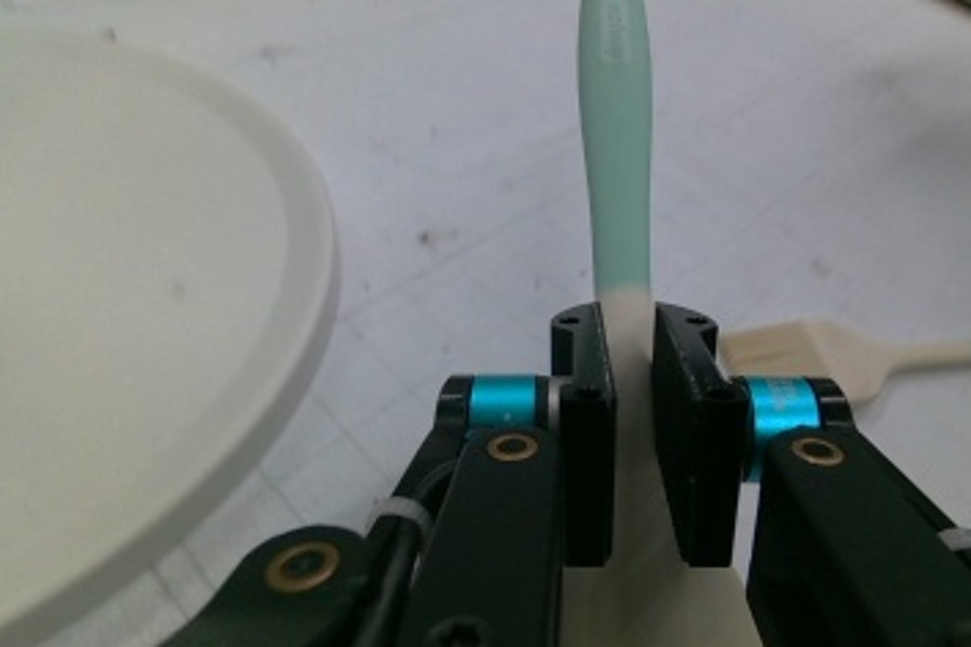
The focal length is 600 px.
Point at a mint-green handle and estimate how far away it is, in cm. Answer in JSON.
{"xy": [607, 132], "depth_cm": 11.7}
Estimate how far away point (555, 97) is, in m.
0.26
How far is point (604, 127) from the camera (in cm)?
11.8
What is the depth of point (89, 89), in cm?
18.6
